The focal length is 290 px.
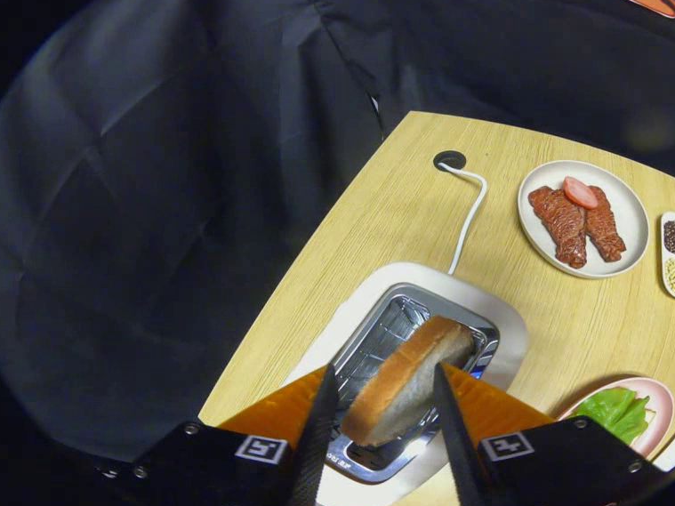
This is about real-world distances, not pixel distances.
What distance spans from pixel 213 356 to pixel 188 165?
63.9 centimetres

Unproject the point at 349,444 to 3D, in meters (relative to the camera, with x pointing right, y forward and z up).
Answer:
(0.001, 0.150, -0.141)

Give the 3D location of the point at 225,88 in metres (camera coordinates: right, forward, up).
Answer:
(-0.302, 0.581, 0.460)

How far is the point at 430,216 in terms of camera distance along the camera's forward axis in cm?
41.4

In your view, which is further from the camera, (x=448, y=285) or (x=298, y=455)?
(x=448, y=285)

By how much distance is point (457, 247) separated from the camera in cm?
36.0

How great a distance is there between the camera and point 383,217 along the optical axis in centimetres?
45.1

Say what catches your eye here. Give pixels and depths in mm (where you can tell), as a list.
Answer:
- pink round plate (662,403)
- pale wood-grain bench (591,336): 232 mm
- round white plate (631,226): 248 mm
- pink round slice (580,191): 289 mm

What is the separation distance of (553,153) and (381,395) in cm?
51.8

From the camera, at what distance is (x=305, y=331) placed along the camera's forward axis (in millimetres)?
411

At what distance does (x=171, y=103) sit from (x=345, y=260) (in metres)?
0.579

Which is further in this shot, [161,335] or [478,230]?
[161,335]

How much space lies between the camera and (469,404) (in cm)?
9.0

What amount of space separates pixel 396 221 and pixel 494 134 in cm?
28.3

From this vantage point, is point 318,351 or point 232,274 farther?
point 232,274

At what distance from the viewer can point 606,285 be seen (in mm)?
249

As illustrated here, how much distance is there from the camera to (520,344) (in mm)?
141

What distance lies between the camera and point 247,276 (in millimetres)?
872
